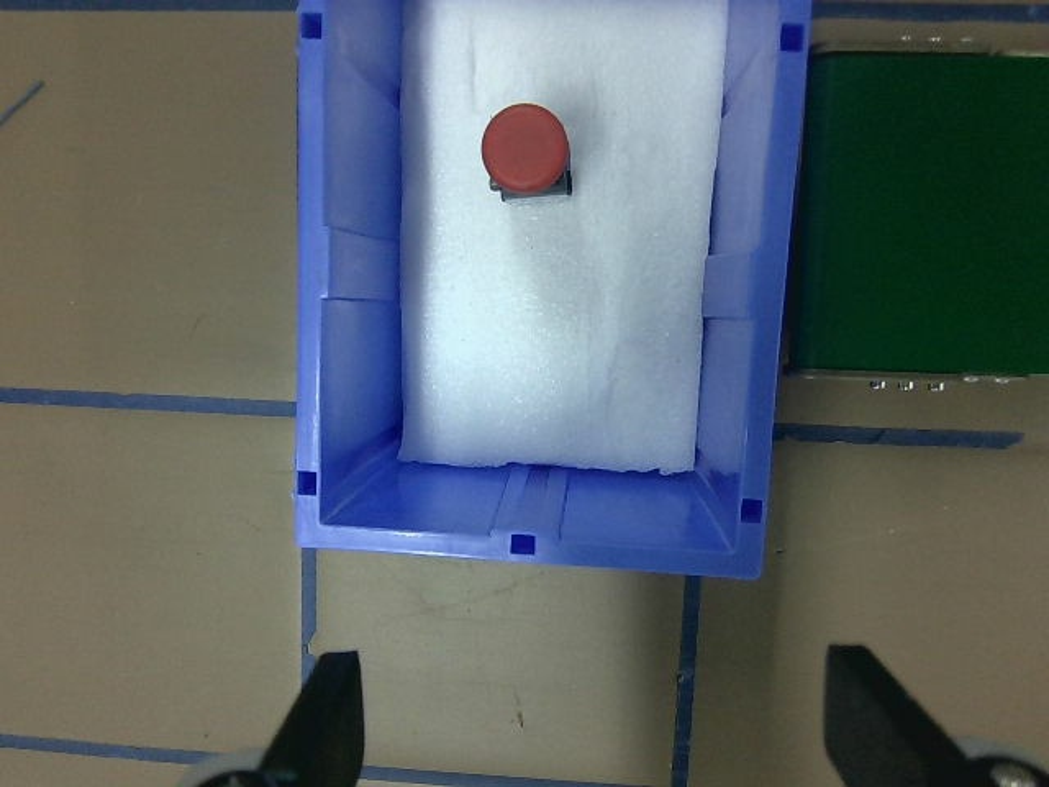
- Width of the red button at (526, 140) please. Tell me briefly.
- Roughly 37 millimeters.
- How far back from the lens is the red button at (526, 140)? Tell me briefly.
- It's 332 millimeters away.
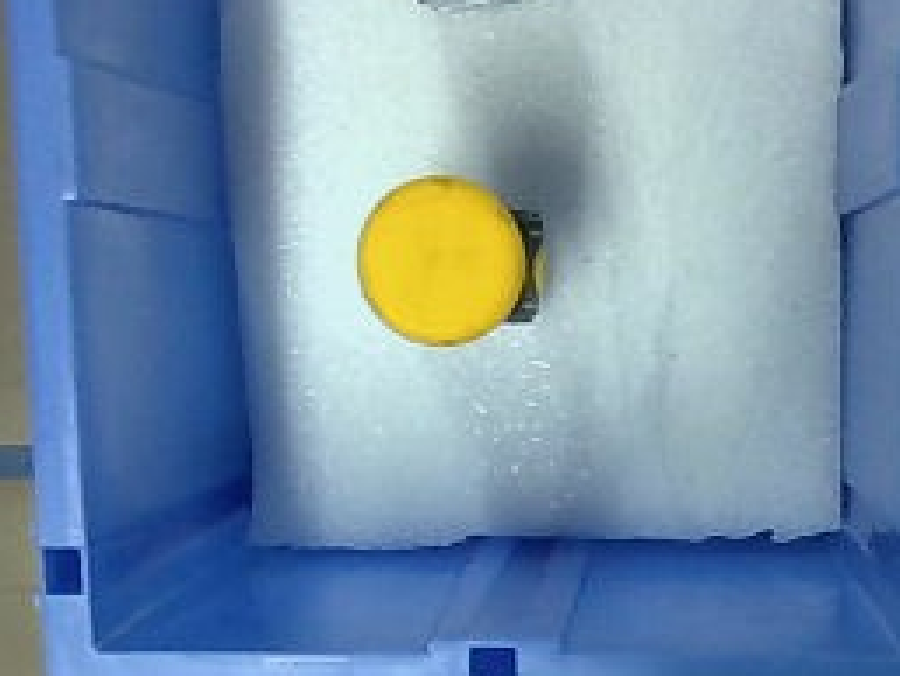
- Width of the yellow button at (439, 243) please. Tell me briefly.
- Roughly 38 millimeters.
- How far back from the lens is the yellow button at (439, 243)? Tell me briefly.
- It's 369 millimeters away.
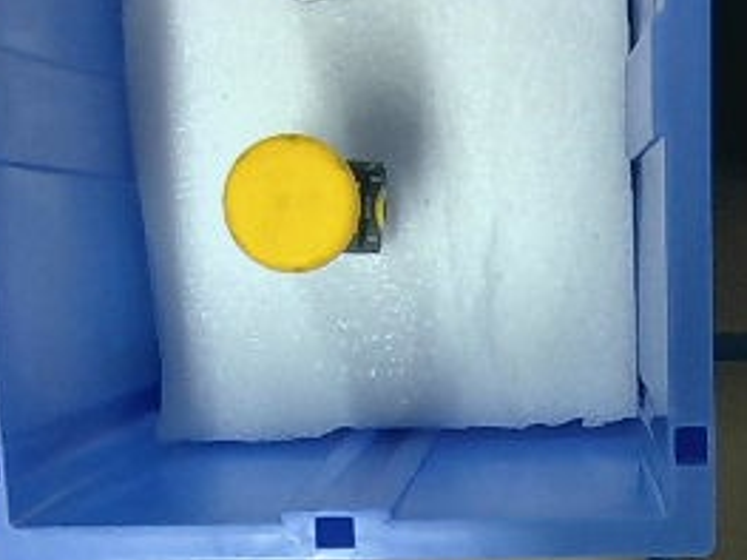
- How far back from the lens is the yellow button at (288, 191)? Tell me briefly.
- It's 367 millimeters away.
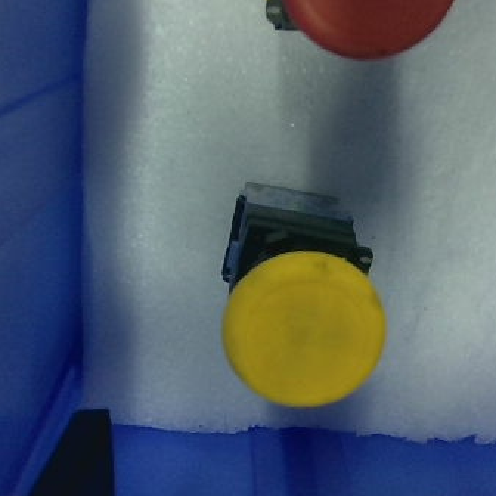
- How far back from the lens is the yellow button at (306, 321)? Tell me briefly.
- It's 155 millimeters away.
